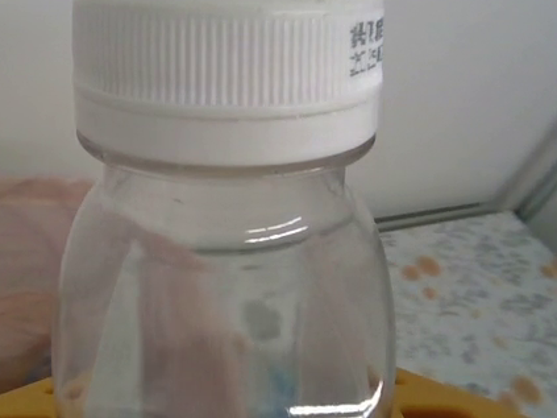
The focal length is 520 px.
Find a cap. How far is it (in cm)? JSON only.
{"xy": [204, 69], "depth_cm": 5.4}
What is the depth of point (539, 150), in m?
0.914
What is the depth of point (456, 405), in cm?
7.1
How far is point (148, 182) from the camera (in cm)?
6.3
